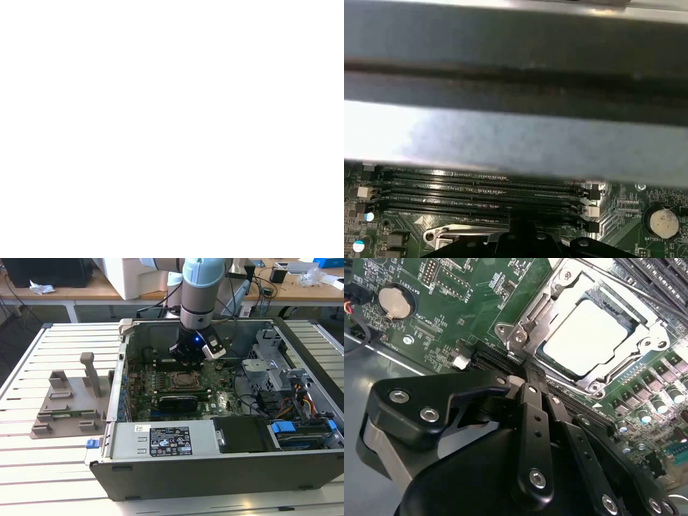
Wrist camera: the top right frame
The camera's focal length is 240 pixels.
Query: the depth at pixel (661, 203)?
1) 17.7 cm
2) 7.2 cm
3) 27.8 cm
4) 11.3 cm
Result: 1) 17.7 cm
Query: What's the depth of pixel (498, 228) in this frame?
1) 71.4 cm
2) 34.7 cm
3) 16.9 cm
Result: 3) 16.9 cm
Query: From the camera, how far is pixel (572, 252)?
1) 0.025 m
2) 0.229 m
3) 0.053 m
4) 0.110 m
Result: 4) 0.110 m
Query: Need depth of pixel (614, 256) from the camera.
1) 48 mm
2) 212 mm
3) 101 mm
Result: 3) 101 mm
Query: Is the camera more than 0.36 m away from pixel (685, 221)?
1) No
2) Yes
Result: 1) No
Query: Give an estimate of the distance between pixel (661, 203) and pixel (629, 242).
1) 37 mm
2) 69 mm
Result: 1) 37 mm
